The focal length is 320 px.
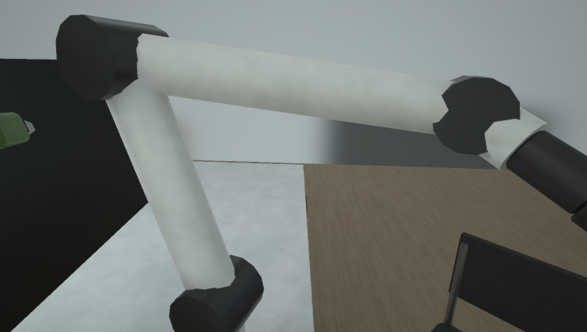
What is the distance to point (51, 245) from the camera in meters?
0.953

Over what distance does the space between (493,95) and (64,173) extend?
1147mm

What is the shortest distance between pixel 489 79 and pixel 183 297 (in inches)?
16.17

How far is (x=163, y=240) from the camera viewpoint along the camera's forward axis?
843 mm

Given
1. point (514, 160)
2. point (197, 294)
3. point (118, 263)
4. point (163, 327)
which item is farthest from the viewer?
point (118, 263)

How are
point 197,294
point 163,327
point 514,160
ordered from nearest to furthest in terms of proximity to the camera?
point 514,160 < point 197,294 < point 163,327

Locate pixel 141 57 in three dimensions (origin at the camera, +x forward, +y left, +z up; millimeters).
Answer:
(334, 160, 114)

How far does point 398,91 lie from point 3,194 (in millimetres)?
958

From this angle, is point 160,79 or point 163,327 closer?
point 160,79

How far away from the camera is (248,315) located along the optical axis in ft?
1.344

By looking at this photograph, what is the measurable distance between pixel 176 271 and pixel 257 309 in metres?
0.225

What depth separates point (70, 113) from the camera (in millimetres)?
1015

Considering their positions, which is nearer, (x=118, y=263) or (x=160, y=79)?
(x=160, y=79)

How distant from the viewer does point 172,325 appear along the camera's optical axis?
0.391 m

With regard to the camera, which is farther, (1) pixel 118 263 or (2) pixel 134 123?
(1) pixel 118 263

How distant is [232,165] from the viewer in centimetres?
146.3

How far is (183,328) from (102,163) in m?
1.018

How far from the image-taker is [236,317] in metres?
0.378

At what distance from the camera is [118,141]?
129.5cm

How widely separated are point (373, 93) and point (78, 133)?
1073 millimetres

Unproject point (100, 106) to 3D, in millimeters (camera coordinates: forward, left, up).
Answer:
(1173, 712, 219)

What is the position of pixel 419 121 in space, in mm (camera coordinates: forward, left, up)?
(358, -142, 50)

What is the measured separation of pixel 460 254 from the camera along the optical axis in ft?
3.639
